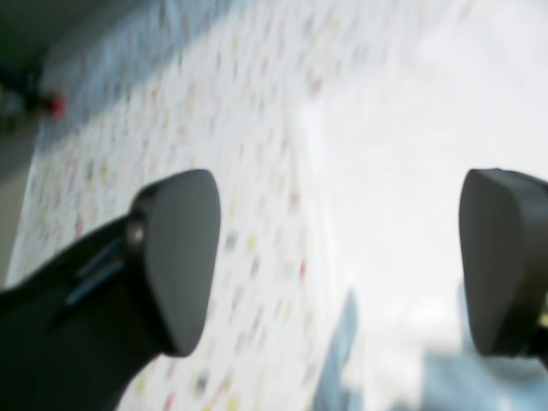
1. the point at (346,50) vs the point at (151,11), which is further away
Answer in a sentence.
It's the point at (151,11).
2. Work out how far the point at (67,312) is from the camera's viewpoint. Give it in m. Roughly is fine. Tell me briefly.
Roughly 0.07 m from the viewpoint.
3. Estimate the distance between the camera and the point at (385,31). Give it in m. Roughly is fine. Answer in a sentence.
The depth is 0.38 m.
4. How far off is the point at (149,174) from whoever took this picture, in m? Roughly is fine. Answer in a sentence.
It's roughly 0.50 m from the lens.
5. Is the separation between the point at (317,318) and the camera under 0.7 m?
yep
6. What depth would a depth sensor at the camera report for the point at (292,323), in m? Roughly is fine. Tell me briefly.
Maybe 0.31 m.
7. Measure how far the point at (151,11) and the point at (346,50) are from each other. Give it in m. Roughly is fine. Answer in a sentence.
I'd say 0.38 m.
